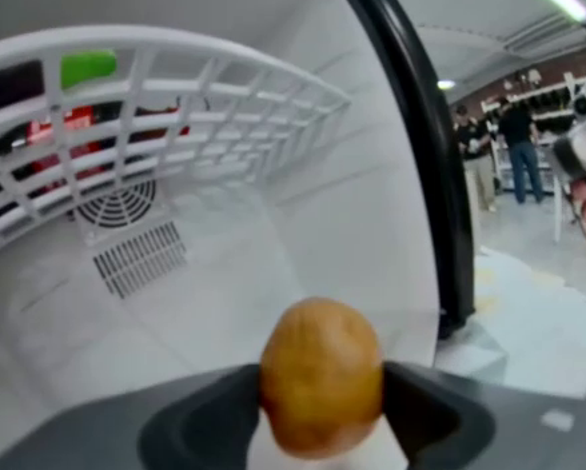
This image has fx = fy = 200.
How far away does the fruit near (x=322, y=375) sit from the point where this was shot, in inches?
2.6 in
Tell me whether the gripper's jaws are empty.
No
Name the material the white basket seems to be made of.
Plastic
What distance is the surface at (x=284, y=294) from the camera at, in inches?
11.5 in
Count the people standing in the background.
Two
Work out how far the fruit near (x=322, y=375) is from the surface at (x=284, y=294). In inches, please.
9.0 in
